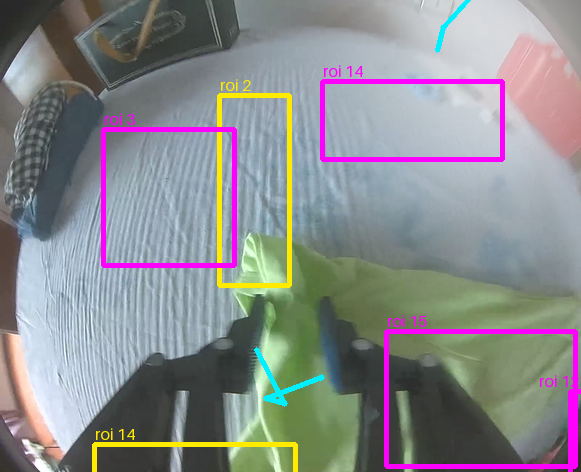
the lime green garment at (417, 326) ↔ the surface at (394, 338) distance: 20 mm
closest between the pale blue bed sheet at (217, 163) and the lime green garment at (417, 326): the lime green garment
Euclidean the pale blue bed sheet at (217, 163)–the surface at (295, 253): 131 mm
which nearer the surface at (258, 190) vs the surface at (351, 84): the surface at (258, 190)
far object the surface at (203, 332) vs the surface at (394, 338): the surface at (203, 332)
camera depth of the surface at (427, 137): 203 mm
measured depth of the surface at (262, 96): 223 mm
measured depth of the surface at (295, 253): 125 mm
